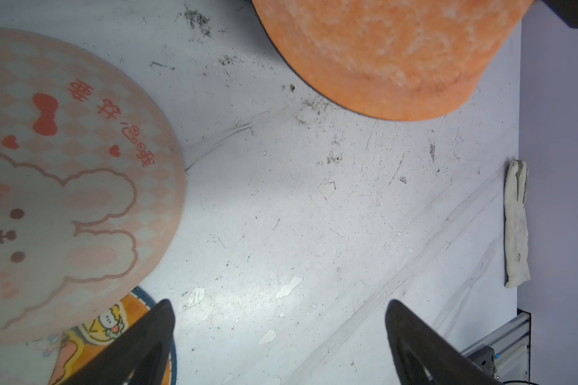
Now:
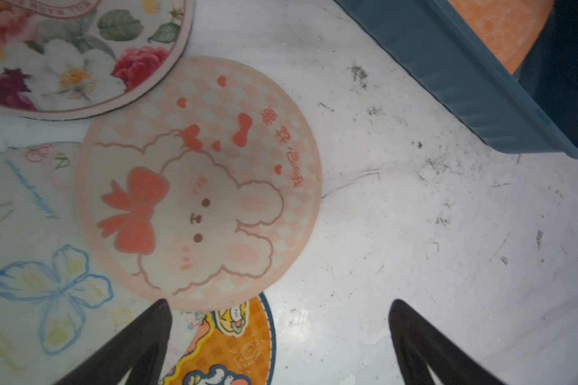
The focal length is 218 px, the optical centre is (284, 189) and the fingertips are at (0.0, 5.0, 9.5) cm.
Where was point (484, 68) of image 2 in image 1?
out of view
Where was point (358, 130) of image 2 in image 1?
[212, 85]
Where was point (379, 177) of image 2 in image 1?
[252, 132]
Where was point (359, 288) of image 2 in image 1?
[258, 248]
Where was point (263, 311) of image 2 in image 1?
[144, 307]
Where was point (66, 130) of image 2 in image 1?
out of view
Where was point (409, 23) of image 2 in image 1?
out of view
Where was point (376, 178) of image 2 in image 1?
[249, 133]
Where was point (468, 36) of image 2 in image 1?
out of view
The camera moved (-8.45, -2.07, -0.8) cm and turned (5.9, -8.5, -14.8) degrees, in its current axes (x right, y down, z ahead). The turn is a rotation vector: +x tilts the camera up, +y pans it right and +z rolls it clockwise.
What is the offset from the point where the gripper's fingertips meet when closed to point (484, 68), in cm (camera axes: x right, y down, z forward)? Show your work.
Match in image 1: out of view, so can't triangulate
Depth ≈ 17.1 cm
Right of the camera ≈ 15.8 cm
Down from the camera ≈ -8.9 cm
From the fingertips = (right, down, depth) - fingertips = (15.8, -8.9, 17.1) - (0.0, 5.0, 9.5) = (15.8, -13.9, 7.6) cm
If I closed now, would that point be between the fingertips? no
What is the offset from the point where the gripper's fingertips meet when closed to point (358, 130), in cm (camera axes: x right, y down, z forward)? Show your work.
Match in image 1: (212, 85)
Lens distortion: small
With the camera's turn undone = (212, 85) rotated by (-5.9, 8.5, 14.8) degrees = (272, 104)
Disparity in x = 272 - 358 = -86 px
Pixels from centre = 272 - 284 = -12 px
Depth = (focal length · move right - pixels from centre · move ahead) / disparity = (218 · (-8.45) - (-12) · (-0.8)) / (-86) = (-1842.1 - 9.6) / (-86) = -1851.7 / (-86) = 21.5 cm
Right of the camera ≈ 7.3 cm
Down from the camera ≈ -5.5 cm
From the fingertips = (right, down, depth) - fingertips = (7.3, -5.5, 21.5) - (0.0, 5.0, 9.5) = (7.3, -10.5, 12.0) cm
If I closed now, would that point be between the fingertips? no
